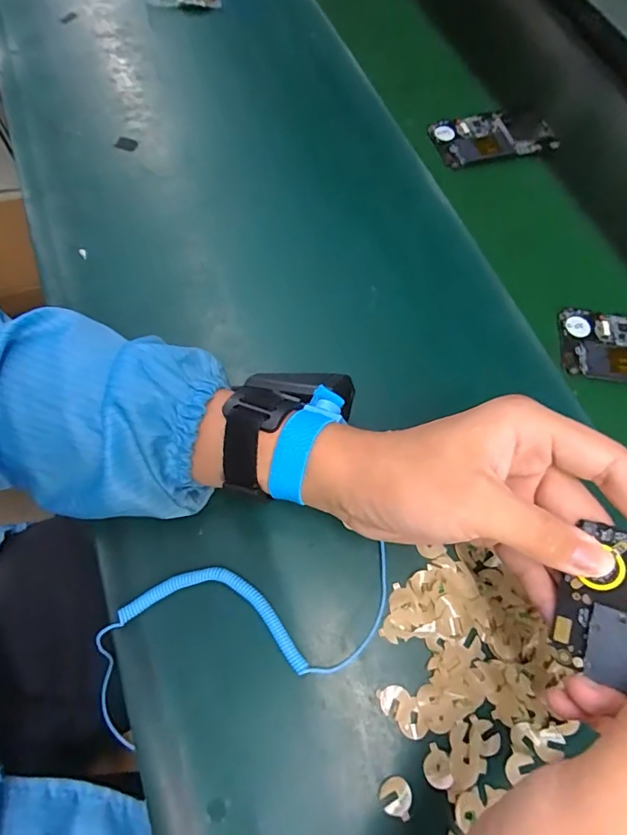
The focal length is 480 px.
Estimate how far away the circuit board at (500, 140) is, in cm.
48.8
